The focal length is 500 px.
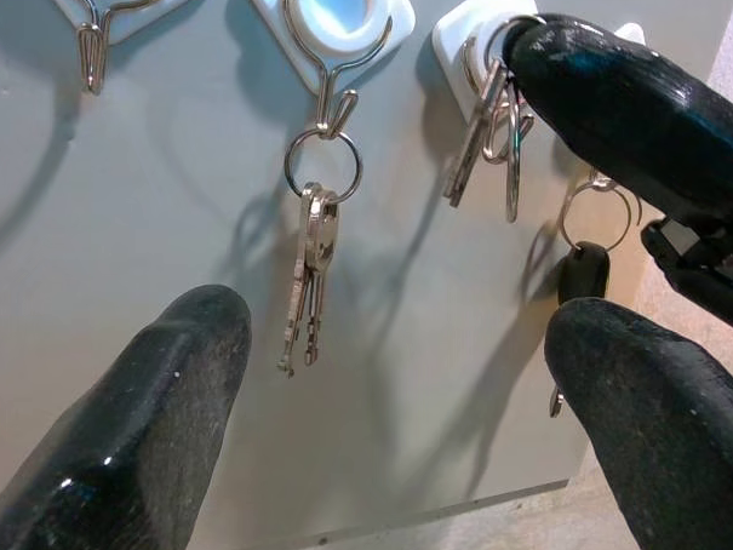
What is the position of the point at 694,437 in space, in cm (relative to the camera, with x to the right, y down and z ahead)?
(4.1, 2.0, 6.2)

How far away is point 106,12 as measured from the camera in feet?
0.401

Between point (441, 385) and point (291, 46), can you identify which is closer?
point (291, 46)

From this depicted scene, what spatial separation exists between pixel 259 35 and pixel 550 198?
0.423 feet

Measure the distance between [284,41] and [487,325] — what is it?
0.136 m

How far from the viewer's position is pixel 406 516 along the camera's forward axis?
0.235 m

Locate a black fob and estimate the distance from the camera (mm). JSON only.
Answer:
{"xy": [580, 274], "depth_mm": 208}

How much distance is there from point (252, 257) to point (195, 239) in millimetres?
19

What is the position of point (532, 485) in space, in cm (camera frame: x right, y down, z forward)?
(9.0, 11.4, 26.9)

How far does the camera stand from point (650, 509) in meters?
0.071

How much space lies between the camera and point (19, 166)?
0.129 m

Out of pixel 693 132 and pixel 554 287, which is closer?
pixel 693 132

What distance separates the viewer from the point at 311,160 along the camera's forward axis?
0.157 meters

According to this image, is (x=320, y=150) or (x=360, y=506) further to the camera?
(x=360, y=506)

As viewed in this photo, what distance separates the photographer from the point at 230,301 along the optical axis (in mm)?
97

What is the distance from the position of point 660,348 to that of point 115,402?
76mm

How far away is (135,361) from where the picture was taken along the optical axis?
68mm

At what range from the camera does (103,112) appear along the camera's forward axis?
0.132 metres
